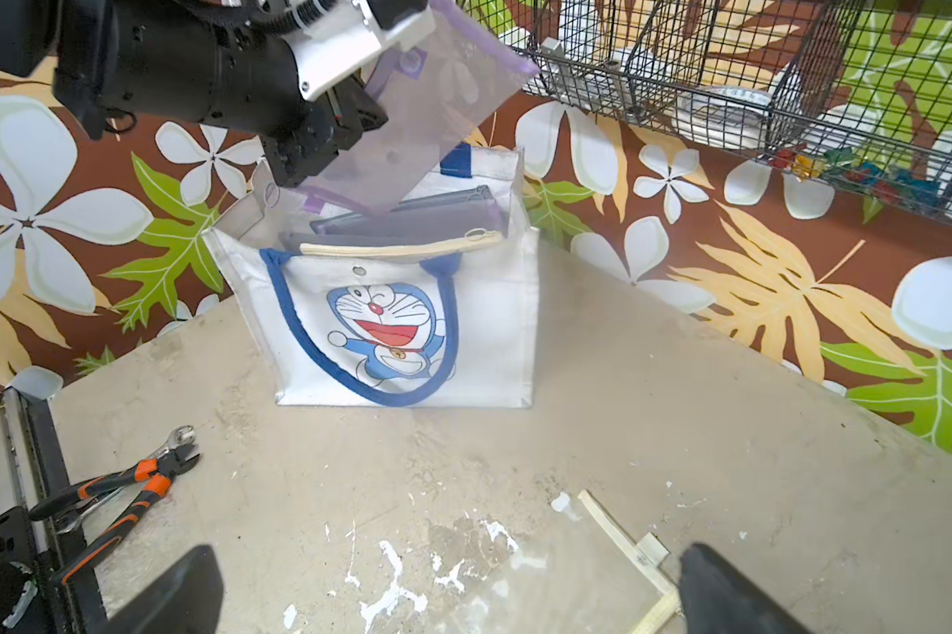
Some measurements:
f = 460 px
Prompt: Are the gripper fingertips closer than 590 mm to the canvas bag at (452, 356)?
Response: yes

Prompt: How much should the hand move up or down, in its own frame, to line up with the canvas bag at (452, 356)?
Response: 148 mm down

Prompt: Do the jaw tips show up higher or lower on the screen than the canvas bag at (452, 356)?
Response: lower

